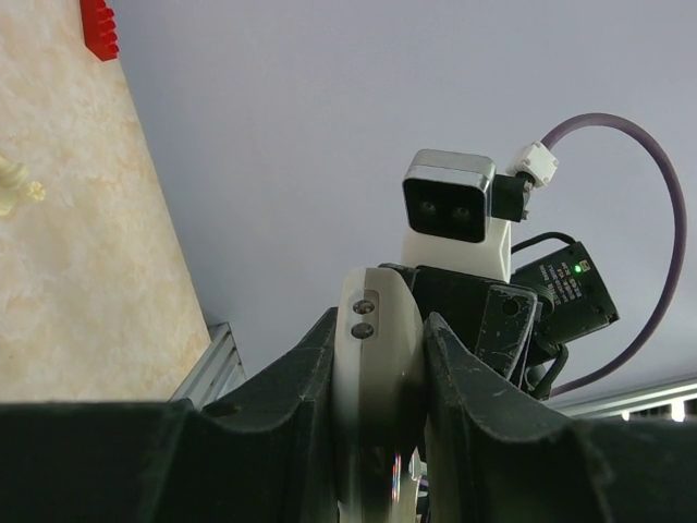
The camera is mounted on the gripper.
From where this photo was taken, how far away is the spot at pixel <394, 22>?
~65.6 cm
From where this photo was taken, how far away is the spot at pixel <465, 187>?
~21.5 cm
From where this photo was taken, how far away is the spot at pixel <442, 131>?
~69.3 cm
